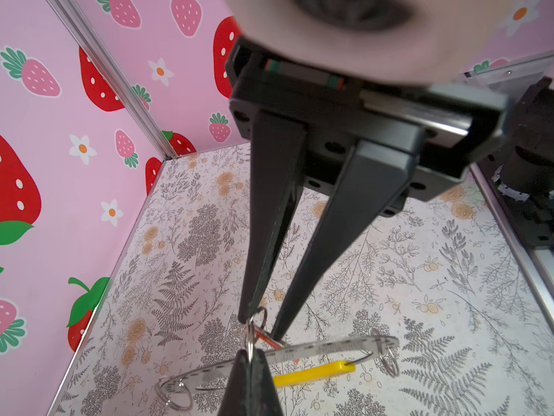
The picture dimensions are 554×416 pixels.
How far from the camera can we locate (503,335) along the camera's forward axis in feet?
1.018

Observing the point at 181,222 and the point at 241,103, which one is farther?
the point at 181,222

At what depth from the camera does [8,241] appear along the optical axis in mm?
368

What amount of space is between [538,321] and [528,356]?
1.68 inches

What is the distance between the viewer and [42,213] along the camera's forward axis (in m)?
0.422

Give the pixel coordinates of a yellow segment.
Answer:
[313, 372]

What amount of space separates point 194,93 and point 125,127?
0.211m

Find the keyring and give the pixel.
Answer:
(328, 348)

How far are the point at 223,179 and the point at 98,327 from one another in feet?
1.315

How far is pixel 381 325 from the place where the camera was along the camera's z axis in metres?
0.342

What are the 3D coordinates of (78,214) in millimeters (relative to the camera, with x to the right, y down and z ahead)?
(-434, 12, 490)

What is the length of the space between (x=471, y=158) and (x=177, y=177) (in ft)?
2.219

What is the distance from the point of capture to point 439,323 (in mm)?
330

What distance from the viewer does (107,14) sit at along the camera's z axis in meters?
0.522

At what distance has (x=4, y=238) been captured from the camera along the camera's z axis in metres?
0.364

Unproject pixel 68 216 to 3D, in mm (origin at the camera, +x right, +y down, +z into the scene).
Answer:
(-438, 16, 467)

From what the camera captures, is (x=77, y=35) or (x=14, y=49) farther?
(x=77, y=35)

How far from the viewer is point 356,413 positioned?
29.2cm

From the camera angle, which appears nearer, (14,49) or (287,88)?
(287,88)
